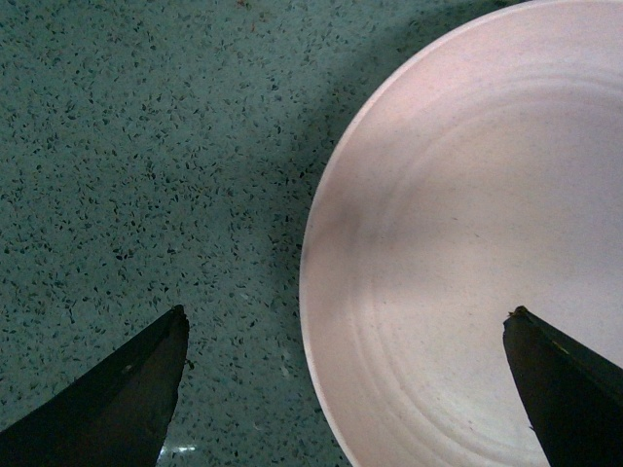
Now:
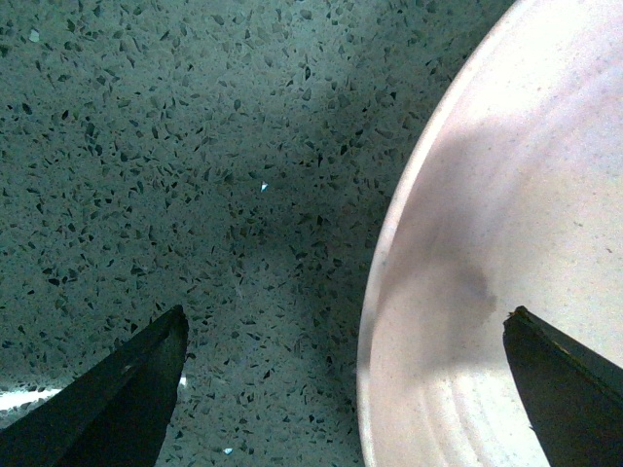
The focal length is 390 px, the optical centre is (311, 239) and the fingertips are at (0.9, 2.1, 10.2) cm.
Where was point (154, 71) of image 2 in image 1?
[188, 130]
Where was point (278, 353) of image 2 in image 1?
[260, 308]
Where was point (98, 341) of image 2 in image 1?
[143, 298]
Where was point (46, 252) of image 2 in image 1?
[116, 238]
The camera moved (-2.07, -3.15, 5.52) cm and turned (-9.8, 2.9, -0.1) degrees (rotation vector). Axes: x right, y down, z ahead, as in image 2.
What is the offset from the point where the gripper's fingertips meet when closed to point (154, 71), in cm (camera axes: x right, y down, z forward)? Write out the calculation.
Same point in image 1: (188, 130)
Lens distortion: small
With the camera's turn undone = (188, 130) rotated by (9.8, -2.9, 0.1) degrees = (157, 51)
Disparity in y = 51 - 71 = -20 px
Pixels from centre = 51 - 239 = -188 px
Depth = (focal length * move down - pixels from centre * move ahead) / disparity = (390 * (-3.15) - (-188) * 5.52) / (-20) = (-1228.5 - (-1037.76)) / (-20) = -190.74 / (-20) = 9.5 cm
Right of the camera = (x - centre x) * depth / focal length = (154 - 311) * 9.5 / 390 = -3.8 cm
Down from the camera = (y - centre y) * depth / focal length = (71 - 239) * 9.5 / 390 = -4.1 cm
Offset = (right, down, depth) - fingertips = (-3.8, -4.1, 9.5) - (0.9, 2.1, 10.2) = (-4.7, -6.2, -0.7) cm
Is that point where the fingertips would close? no
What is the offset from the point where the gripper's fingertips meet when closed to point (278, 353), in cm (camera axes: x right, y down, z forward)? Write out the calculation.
Same point in image 1: (260, 308)
Lens distortion: small
With the camera's turn undone = (260, 308) rotated by (9.8, -2.9, 0.1) degrees = (241, 241)
Disparity in y = 241 - 353 = -112 px
Pixels from centre = 241 - 239 = 2 px
Depth = (focal length * move down - pixels from centre * move ahead) / disparity = (390 * (-3.15) - 2 * 5.52) / (-112) = (-1228.5 - 11.04) / (-112) = -1239.54 / (-112) = 11.1 cm
Right of the camera = (x - centre x) * depth / focal length = (278 - 311) * 11.1 / 390 = -0.9 cm
Down from the camera = (y - centre y) * depth / focal length = (353 - 239) * 11.1 / 390 = 3.2 cm
Offset = (right, down, depth) - fingertips = (-0.9, 3.2, 11.1) - (0.9, 2.1, 10.2) = (-1.8, 1.1, 0.9) cm
Is that point where the fingertips would close? maybe
